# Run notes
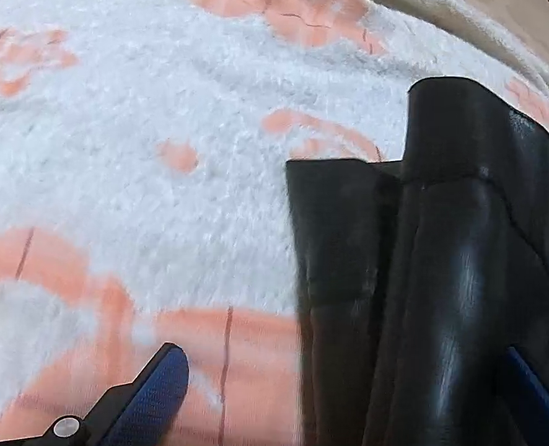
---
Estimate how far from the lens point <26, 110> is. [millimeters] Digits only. 137
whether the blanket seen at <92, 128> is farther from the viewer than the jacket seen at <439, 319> Yep
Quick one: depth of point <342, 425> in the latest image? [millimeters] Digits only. 102
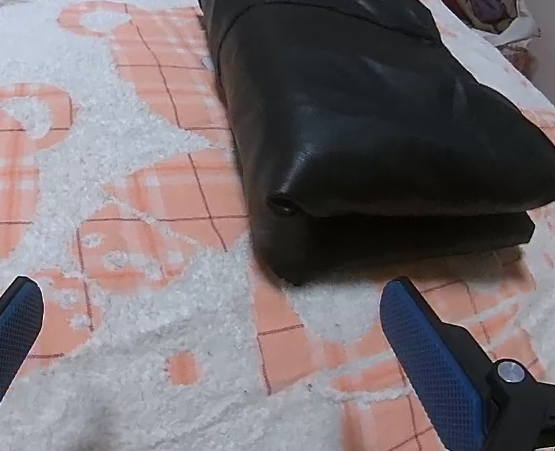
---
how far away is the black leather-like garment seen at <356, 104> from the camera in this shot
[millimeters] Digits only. 187
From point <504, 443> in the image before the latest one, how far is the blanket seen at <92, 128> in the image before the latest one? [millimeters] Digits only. 187
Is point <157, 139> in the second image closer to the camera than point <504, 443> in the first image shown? Nope
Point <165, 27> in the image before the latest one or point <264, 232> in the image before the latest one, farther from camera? point <165, 27> in the image before the latest one
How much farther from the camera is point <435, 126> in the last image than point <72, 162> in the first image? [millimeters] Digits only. 59
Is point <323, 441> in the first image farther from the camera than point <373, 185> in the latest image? Nope
